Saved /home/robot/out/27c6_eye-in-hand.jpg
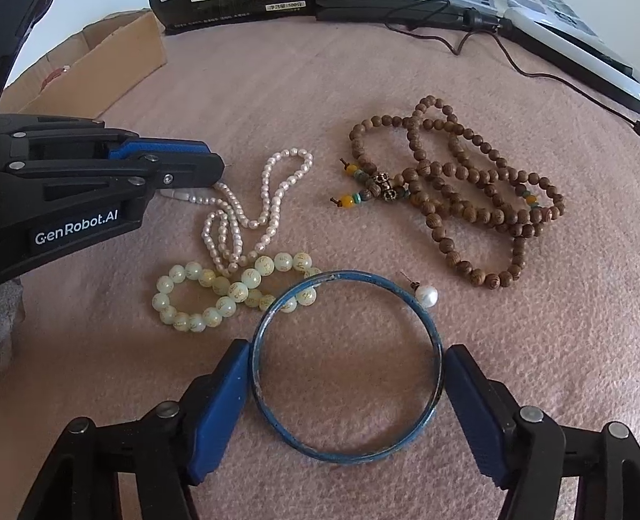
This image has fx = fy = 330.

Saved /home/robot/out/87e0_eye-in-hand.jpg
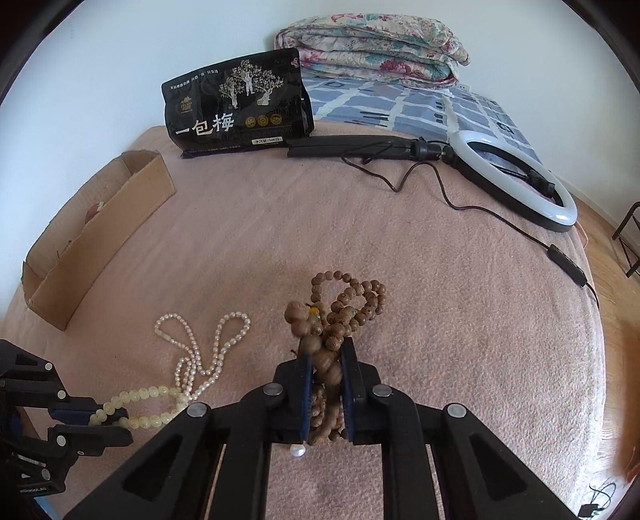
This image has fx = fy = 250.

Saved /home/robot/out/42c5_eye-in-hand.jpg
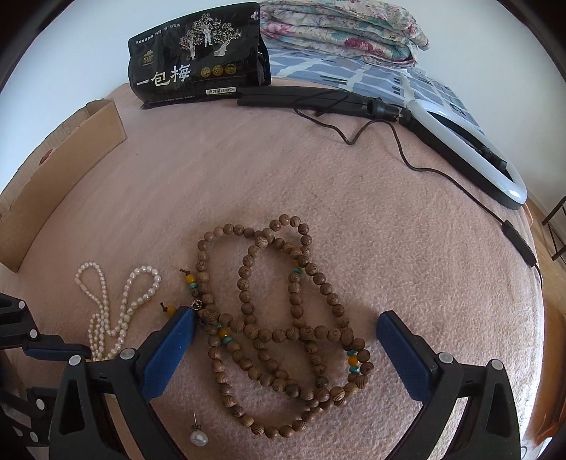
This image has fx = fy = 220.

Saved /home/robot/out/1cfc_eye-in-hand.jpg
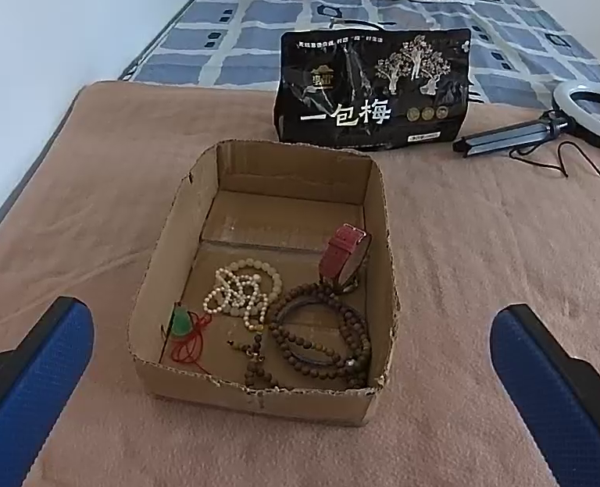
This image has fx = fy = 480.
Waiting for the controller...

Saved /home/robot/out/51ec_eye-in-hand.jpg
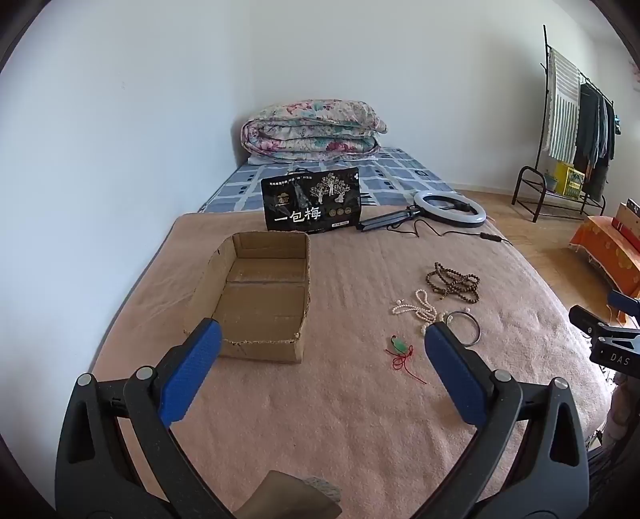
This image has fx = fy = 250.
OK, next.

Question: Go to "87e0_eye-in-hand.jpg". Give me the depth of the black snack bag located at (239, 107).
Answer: 27.7 centimetres.

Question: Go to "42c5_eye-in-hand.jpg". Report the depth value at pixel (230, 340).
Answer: 9.8 centimetres.

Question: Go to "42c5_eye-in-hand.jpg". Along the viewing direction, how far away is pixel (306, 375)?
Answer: 9.1 centimetres.

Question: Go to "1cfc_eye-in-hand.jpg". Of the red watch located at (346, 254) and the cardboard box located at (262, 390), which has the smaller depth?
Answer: The cardboard box.

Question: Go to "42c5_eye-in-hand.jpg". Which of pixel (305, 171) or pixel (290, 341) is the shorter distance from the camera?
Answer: Pixel (290, 341).

